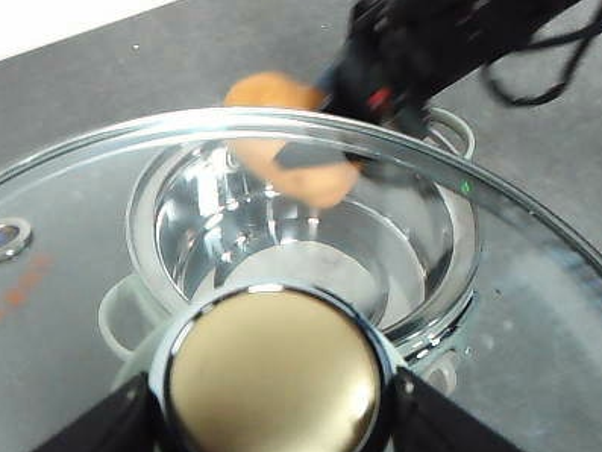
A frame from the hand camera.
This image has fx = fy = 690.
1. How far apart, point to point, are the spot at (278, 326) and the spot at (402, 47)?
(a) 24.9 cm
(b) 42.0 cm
(a) 24.9 cm
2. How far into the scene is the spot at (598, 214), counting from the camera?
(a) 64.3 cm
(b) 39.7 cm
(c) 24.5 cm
(a) 64.3 cm
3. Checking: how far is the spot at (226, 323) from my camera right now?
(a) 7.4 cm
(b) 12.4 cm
(b) 12.4 cm
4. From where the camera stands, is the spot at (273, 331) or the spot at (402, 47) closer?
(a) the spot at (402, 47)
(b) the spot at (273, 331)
(b) the spot at (273, 331)
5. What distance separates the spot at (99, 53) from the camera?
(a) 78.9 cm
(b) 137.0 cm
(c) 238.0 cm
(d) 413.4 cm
(a) 78.9 cm
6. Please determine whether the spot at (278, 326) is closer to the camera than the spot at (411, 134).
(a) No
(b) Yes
(b) Yes
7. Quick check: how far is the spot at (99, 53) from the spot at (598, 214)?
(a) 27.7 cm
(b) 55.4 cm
(b) 55.4 cm
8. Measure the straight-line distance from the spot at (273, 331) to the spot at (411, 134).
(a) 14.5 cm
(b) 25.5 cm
(b) 25.5 cm
